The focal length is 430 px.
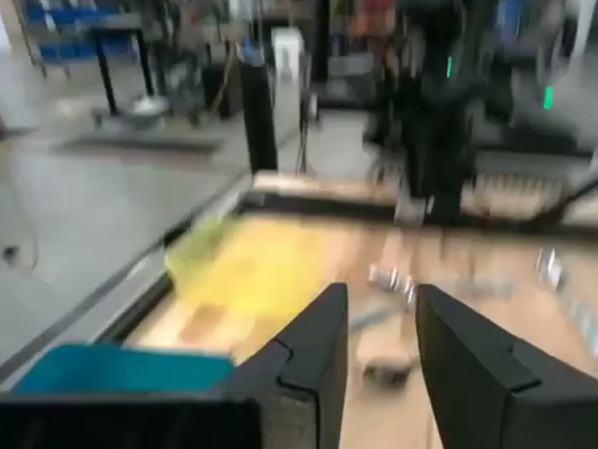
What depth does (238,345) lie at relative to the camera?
1.687 feet

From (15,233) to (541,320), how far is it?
9.435 ft

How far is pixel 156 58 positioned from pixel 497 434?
537.0 cm

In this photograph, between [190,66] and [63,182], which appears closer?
[63,182]

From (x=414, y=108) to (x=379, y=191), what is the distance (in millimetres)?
446

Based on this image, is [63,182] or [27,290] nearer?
[27,290]

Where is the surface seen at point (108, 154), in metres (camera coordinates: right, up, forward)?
(-1.590, 0.592, 3.823)

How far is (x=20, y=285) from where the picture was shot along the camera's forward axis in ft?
7.162

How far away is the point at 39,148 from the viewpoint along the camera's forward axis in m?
3.953

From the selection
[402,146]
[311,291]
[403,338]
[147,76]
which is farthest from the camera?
[147,76]

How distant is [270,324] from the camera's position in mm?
544

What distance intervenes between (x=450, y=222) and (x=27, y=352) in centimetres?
173.9

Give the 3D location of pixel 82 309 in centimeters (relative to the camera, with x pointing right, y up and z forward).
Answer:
(-93.8, -37.0, 198.3)

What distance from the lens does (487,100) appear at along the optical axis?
36.5 cm

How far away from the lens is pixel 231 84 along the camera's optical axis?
14.630ft

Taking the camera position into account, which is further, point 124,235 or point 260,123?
point 124,235

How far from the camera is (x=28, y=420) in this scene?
0.037 metres

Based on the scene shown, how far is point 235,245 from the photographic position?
0.663 m

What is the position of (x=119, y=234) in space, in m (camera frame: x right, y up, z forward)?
(-1.020, -0.057, 2.596)

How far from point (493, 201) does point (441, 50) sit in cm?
48.4

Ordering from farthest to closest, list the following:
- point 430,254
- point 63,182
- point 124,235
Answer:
1. point 63,182
2. point 124,235
3. point 430,254

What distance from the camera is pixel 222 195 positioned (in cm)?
303.3

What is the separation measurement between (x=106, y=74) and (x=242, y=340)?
15.787 feet
